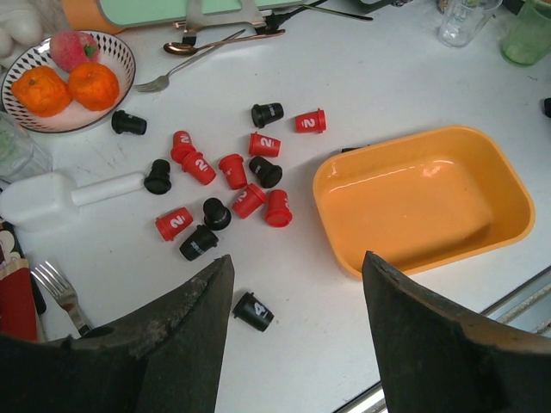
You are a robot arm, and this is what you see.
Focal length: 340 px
Along the camera's viewing axis, the spot at pixel <388, 348> is 4.2 inches out.
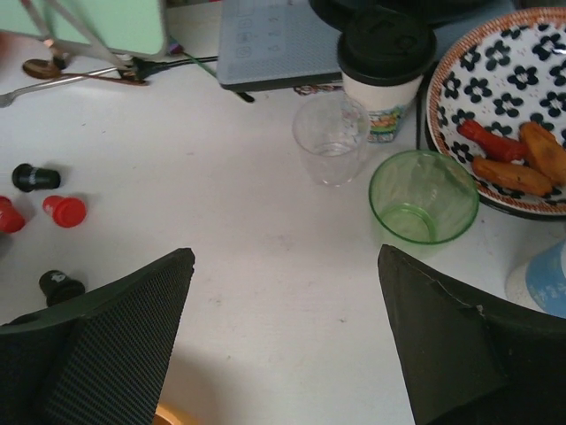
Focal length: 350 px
Along the camera's viewing axis, the spot at pixel <254, 148> is 16.6 inches out.
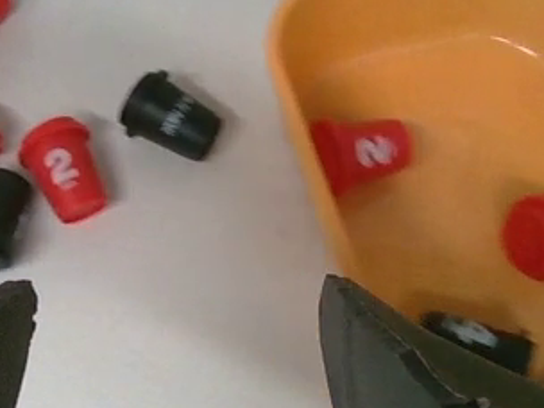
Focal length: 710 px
Along the camera's viewing axis, the spot at pixel <233, 74> is 14.5 inches out.
